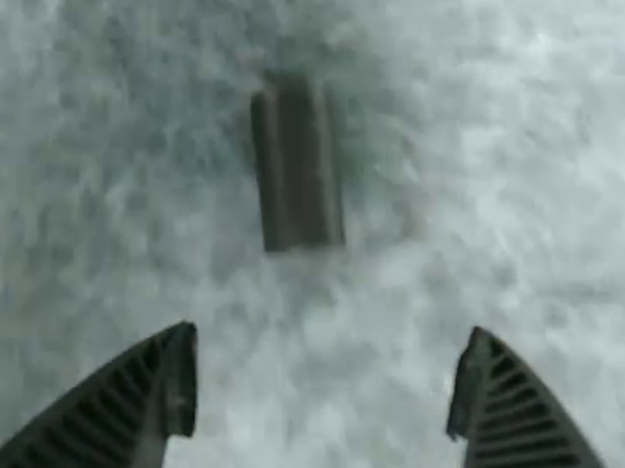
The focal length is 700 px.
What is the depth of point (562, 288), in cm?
16.3
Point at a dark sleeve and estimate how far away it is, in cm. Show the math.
Location: (297, 165)
Edges: (255, 164), (334, 156)
Size in the image = √((334 − 255)² + (164 − 156)²) = 79 px
Real size ≈ 1.7 cm
Depth = focal length × real size / size in the image = 700 × 1.7 / 79 = 15.1 cm
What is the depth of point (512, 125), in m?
0.164
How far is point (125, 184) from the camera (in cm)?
15.4
